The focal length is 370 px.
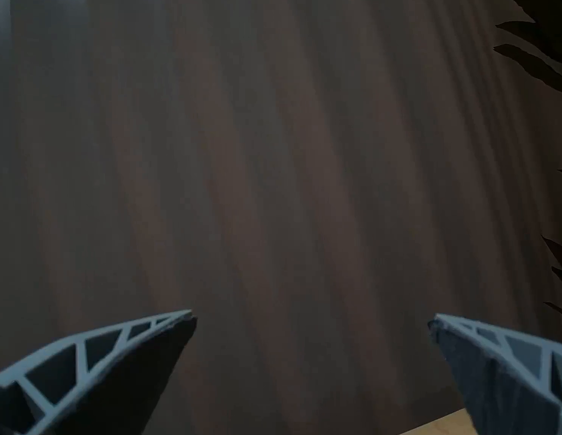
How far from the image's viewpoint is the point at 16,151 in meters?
0.928

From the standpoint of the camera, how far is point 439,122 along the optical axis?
95.0cm

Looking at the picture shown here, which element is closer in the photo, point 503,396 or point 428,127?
point 503,396

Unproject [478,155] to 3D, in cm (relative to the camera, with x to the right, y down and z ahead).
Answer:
(53.7, -16.9, 95.2)

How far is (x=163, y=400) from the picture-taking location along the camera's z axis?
36.16 inches

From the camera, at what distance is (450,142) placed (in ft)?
3.112

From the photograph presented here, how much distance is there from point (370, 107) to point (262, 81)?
28.8cm

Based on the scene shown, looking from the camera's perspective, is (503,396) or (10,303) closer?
(503,396)

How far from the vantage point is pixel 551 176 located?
97.1cm

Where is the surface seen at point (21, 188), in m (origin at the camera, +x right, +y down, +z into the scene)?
(-0.676, -0.074, 0.925)

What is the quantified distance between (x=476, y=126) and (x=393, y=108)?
0.245 metres

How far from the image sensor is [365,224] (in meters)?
0.932

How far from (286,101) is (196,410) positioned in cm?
82.3

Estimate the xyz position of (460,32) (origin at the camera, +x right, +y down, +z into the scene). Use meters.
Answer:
(0.508, -0.531, 0.967)

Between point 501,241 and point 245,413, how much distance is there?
0.821 m

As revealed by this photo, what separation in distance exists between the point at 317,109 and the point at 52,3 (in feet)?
2.668

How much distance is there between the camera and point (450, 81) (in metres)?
0.956

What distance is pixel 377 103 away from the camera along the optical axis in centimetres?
94.5

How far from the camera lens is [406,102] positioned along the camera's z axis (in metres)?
0.948

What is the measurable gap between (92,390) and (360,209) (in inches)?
35.33
